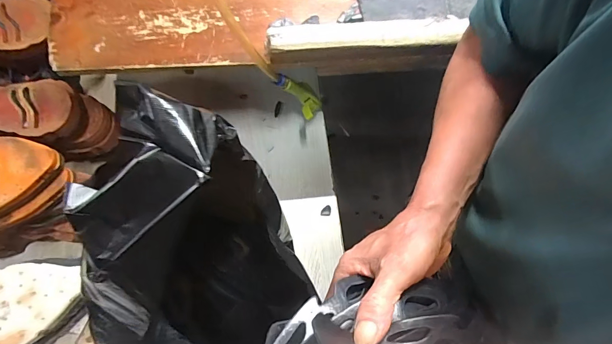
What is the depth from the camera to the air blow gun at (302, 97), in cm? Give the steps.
Opposite edges: (278, 73), (314, 117)
Real span parallel to the image plane ≈ 8.5 cm
Apparent span = √((314 − 278)² + (117 − 73)²) = 57 px
Focal length ≈ 350 px
Depth = focal length × real span ÷ apparent span = 350 × 8.5 ÷ 57 = 52.2 cm
